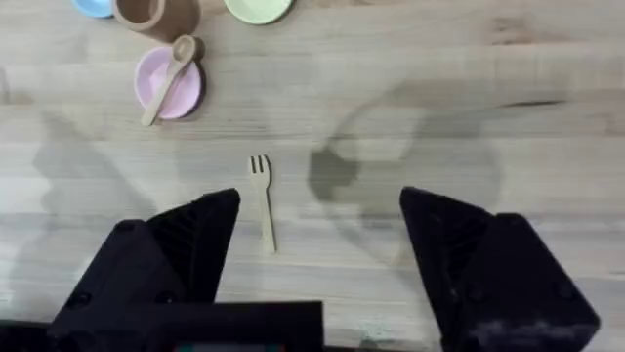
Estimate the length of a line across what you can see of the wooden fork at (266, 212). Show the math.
Physical size ≈ 11.1 cm
Edges: (257, 156), (273, 252)
Size in pixels = √((273 - 257)² + (252 - 156)²) = 97 px
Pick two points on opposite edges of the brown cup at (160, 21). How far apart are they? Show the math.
Physical size ≈ 7.9 cm
Edges: (119, 21), (198, 21)
Size in pixels = 198 - 119 = 79 px
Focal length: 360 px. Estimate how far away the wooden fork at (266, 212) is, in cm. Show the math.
Depth = focal length · physical size / size in pixels = 360 · 11.1 / 97 = 41.2 cm
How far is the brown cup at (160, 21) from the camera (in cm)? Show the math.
Depth = focal length · physical size / size in pixels = 360 · 7.9 / 79 = 36.0 cm
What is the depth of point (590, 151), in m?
0.350
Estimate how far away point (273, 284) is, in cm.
42.1
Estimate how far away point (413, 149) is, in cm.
37.6
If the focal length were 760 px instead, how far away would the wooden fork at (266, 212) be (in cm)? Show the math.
Depth = focal length · physical size / size in pixels = 760 · 11.1 / 97 = 87.0 cm
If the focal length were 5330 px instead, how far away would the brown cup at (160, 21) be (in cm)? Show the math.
Depth = focal length · physical size / size in pixels = 5330 · 7.9 / 79 = 533.0 cm
